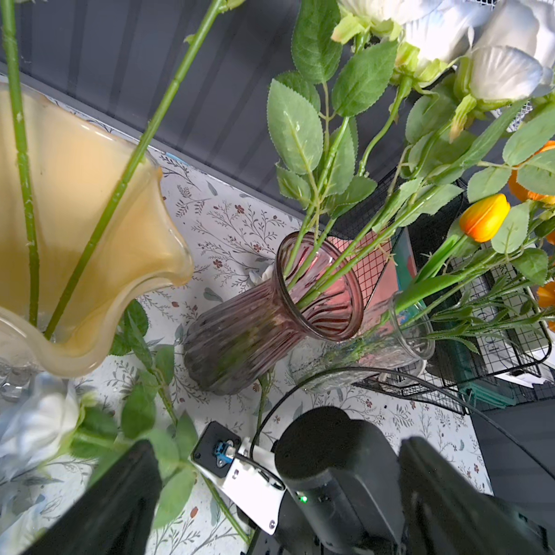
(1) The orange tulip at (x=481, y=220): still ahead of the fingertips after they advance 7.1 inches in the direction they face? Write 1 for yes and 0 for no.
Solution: 1
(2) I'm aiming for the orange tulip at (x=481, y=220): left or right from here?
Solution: right
